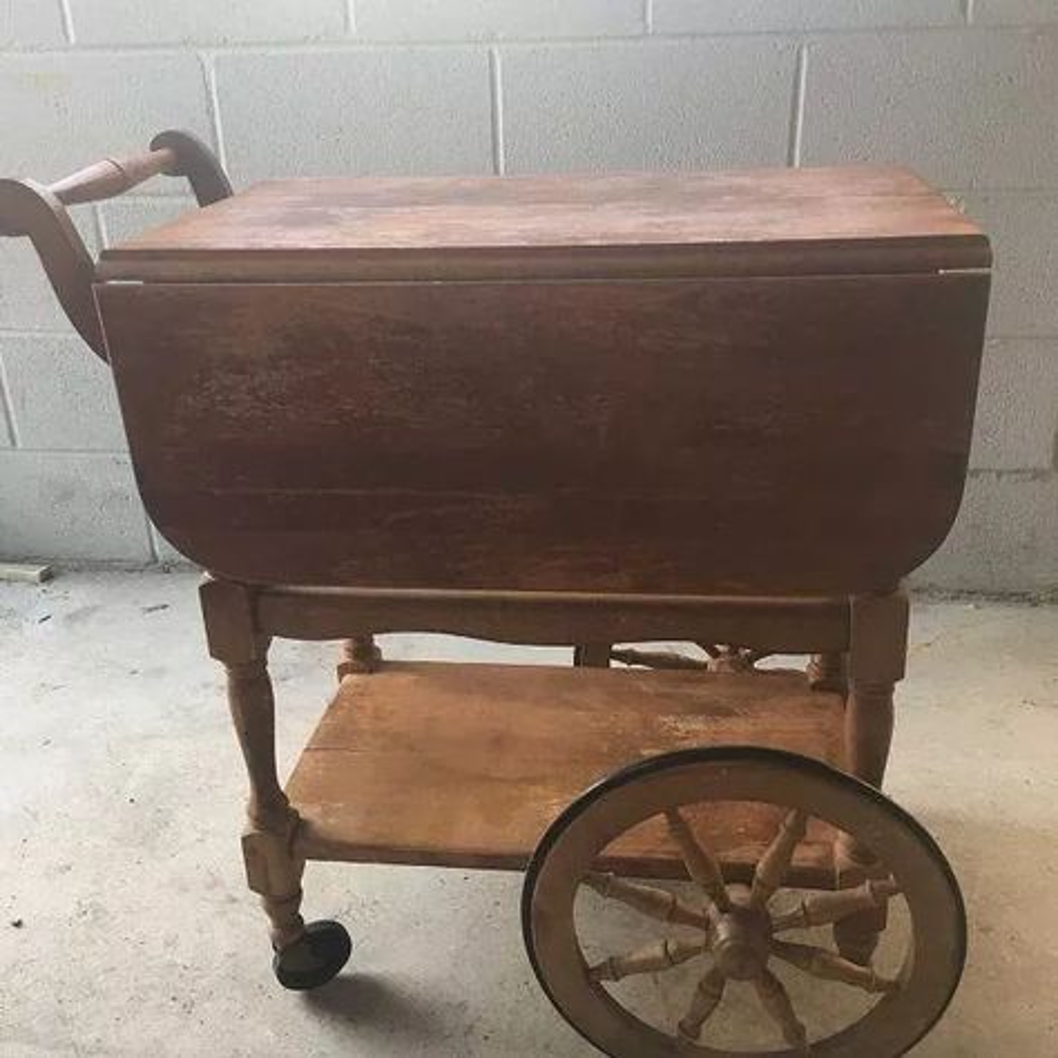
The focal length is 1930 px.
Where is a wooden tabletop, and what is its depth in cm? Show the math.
Location: (561, 228)
Endpoints: (106, 255), (969, 222)
Apparent size = sqrt((969 - 106)^2 + (255 - 222)^2) = 864 px
Actual size ≈ 69.8 cm
Depth = focal length * actual size / apparent size = 1930 * 69.8 / 864 = 155.9 cm
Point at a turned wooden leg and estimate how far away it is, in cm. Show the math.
Location: (268, 797)
Endpoints: (219, 583), (309, 985)
Apparent size = sqrt((309 - 219)^2 + (985 - 583)^2) = 412 px
Actual size ≈ 37.1 cm
Depth = focal length * actual size / apparent size = 1930 * 37.1 / 412 = 173.8 cm
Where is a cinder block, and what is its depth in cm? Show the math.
Location: (648, 106)
Endpoints: (503, 110), (791, 99)
Apparent size = sqrt((791 - 503)^2 + (110 - 99)^2) = 288 px
Actual size ≈ 33.9 cm
Depth = focal length * actual size / apparent size = 1930 * 33.9 / 288 = 227.2 cm
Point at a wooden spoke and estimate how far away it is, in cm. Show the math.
Location: (835, 905)
Endpoints: (773, 925), (898, 887)
Apparent size = sqrt((898 - 773)^2 + (925 - 887)^2) = 131 px
Actual size ≈ 10.9 cm
Depth = focal length * actual size / apparent size = 1930 * 10.9 / 131 = 160.6 cm
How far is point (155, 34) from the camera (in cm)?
232.2
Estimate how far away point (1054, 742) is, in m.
2.147
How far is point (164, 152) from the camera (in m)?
1.873
